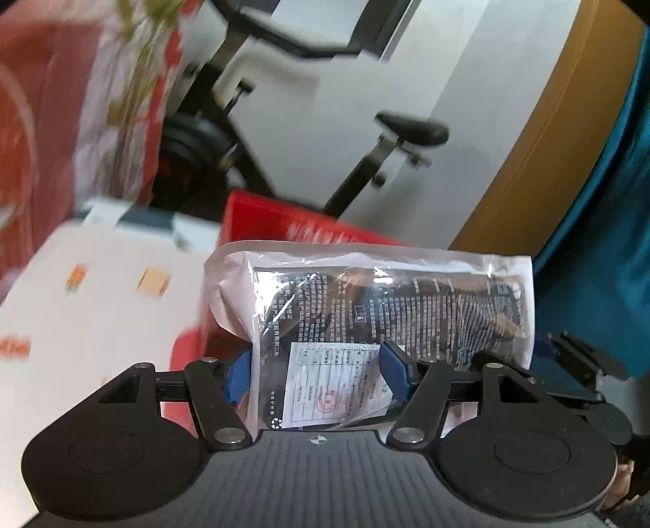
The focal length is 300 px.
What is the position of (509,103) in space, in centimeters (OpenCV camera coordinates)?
(57.9, -51.7, 67.8)

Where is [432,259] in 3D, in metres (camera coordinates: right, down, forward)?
(0.068, -0.009, 0.174)

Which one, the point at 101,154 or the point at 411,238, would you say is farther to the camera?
the point at 411,238

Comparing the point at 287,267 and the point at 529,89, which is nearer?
the point at 287,267

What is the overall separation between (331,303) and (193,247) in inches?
15.23

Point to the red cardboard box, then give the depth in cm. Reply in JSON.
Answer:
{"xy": [284, 227], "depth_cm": 42.6}

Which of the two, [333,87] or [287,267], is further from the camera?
[333,87]

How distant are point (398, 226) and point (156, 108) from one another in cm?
95.7

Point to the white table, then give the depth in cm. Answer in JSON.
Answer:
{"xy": [102, 309], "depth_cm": 30.0}

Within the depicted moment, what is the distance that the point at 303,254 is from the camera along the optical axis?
0.147 metres

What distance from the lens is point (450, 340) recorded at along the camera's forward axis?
170 millimetres

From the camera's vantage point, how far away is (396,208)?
122.2 cm

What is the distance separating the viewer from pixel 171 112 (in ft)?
2.474

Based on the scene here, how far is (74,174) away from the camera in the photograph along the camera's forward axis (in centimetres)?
35.3

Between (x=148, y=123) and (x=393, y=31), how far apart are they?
1.025m

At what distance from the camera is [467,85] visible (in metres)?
0.881

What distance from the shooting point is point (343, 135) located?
1.128 metres

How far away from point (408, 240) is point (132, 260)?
0.941 m

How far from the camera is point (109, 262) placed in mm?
358
